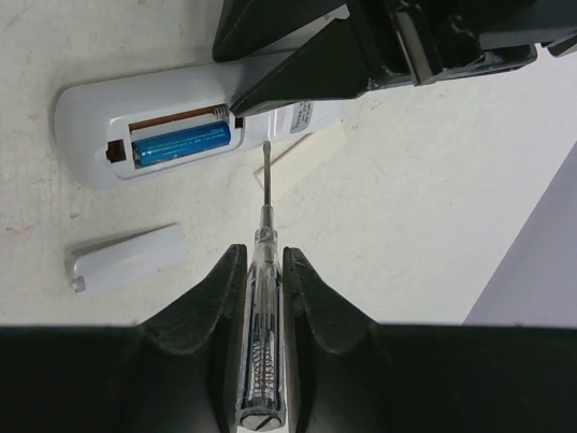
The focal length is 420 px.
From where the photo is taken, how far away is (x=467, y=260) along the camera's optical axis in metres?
0.516

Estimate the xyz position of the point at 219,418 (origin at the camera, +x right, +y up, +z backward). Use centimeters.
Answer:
(-1.1, -3.2, -6.8)

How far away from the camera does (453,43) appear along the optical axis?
0.362ft

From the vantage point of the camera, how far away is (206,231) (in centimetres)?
24.6

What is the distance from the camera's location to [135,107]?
16.1 centimetres

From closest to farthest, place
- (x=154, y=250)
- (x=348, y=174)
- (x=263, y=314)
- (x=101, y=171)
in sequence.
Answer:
(x=263, y=314) → (x=101, y=171) → (x=154, y=250) → (x=348, y=174)

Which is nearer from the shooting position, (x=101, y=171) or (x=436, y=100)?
(x=101, y=171)

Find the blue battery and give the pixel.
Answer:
[179, 143]

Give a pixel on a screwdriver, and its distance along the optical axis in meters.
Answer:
(260, 335), 0.111 meters

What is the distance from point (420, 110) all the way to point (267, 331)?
0.775 ft

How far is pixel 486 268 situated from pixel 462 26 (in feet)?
1.723

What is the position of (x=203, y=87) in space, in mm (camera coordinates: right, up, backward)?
(-36, 55, -177)

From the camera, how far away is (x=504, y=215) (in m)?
0.504

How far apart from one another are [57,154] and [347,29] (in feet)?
0.419

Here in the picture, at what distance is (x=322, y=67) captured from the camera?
13.4 centimetres

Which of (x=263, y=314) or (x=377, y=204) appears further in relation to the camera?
(x=377, y=204)

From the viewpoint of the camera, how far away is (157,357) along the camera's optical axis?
1.61 inches

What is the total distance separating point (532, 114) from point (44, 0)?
16.18 inches

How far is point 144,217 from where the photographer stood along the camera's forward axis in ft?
0.706
